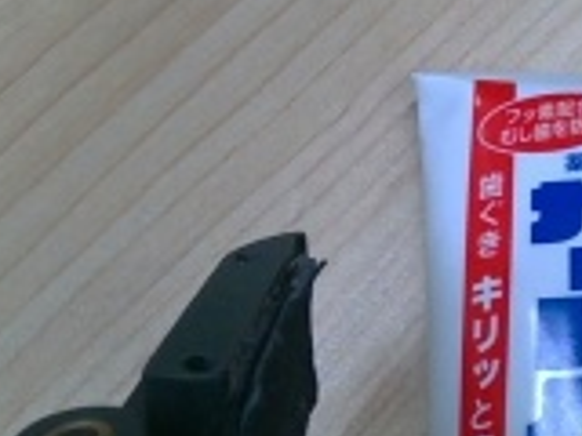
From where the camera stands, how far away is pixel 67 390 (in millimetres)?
156

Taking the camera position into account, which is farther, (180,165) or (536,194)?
(180,165)

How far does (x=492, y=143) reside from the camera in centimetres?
13.4

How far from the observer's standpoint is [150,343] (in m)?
0.155

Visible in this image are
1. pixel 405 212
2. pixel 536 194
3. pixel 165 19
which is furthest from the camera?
pixel 165 19

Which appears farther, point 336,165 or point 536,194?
point 336,165

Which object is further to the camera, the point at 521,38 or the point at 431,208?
the point at 521,38

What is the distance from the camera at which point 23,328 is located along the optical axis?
0.528 feet

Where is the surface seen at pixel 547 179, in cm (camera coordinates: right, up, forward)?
(4.3, 0.7, 12.9)

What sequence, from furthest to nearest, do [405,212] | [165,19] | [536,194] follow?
[165,19] > [405,212] > [536,194]

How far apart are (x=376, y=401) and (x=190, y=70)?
0.078 metres

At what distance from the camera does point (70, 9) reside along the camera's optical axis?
0.180 metres

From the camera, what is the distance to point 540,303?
118 millimetres

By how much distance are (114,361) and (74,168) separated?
0.133 feet

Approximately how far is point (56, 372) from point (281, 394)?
83mm

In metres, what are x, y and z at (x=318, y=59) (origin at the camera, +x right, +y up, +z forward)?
(0.006, 0.033, 0.166)

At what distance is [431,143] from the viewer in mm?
142

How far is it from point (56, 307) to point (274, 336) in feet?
0.291

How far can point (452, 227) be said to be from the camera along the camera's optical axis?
13.0 cm

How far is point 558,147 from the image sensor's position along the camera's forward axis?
0.431ft

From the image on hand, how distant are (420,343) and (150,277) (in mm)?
54

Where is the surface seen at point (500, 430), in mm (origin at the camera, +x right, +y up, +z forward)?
(30, -31, 111)
